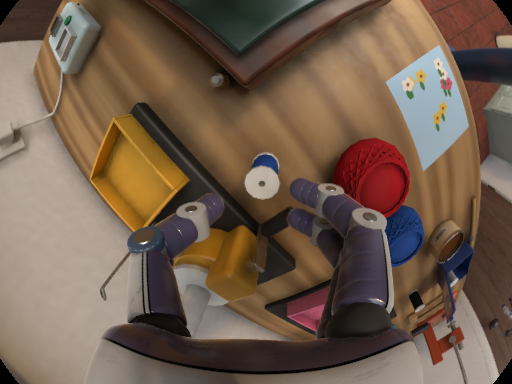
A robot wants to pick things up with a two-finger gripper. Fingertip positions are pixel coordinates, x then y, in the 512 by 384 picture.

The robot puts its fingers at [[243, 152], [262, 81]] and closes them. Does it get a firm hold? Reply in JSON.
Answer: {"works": false, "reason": "finger_hits_object"}

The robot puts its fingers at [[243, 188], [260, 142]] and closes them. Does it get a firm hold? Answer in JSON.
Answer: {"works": true}

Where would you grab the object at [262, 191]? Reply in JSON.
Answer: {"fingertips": [[239, 166], [289, 176]]}

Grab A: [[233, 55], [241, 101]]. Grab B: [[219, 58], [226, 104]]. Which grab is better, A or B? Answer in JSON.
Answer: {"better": "B", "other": "slips"}

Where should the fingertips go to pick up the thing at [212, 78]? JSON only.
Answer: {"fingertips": [[213, 97], [229, 65]]}

